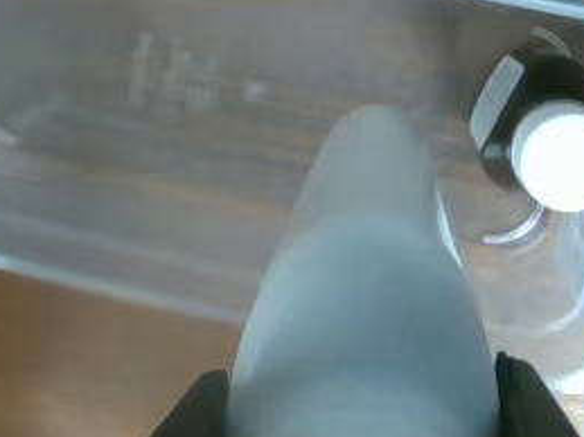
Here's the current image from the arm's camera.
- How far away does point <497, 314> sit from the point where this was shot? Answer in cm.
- approx. 35.6 cm
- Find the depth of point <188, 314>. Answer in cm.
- approx. 38.9 cm
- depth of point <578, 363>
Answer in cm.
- approx. 35.4 cm
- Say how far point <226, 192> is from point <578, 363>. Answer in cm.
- approx. 18.9 cm
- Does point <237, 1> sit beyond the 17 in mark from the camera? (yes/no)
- no
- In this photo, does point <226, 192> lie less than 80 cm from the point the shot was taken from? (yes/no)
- yes
